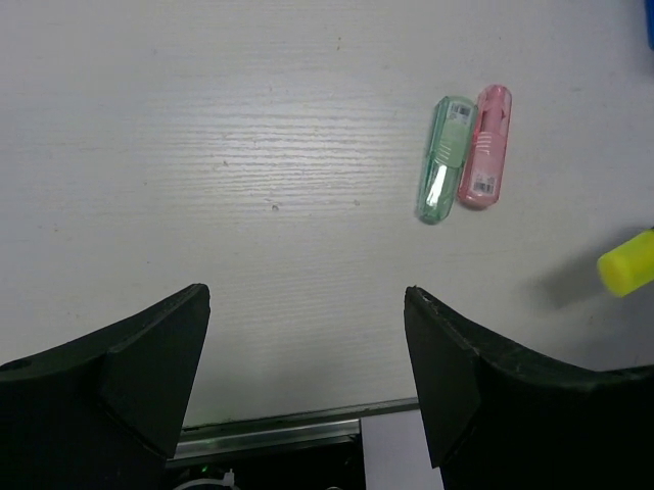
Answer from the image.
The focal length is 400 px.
- Quick one: depth of the metal strip at (266, 434)? [centimeters]
- The distance from the camera to the metal strip at (266, 434) comes out to 25.2 cm.
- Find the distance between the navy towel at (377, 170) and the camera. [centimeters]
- I can't answer that: there isn't a navy towel in the photo.
- How far are the spot at (37, 213) and the spot at (339, 135) from each other? [centimeters]
- The vector from the spot at (37, 213) to the spot at (339, 135) has a length of 19.3 cm.
- What's the distance between the spot at (564, 356) and the spot at (391, 320)? [centimeters]
- The distance from the spot at (564, 356) to the spot at (391, 320) is 13.2 cm.
- How far into the scene is the pale green highlighter, counting from the camera? [centimeters]
- The estimated depth of the pale green highlighter from the camera is 26.4 cm.
- How far does the pink highlighter lie from the point of view of this shot? [centimeters]
- The distance between the lens and the pink highlighter is 26.8 cm.
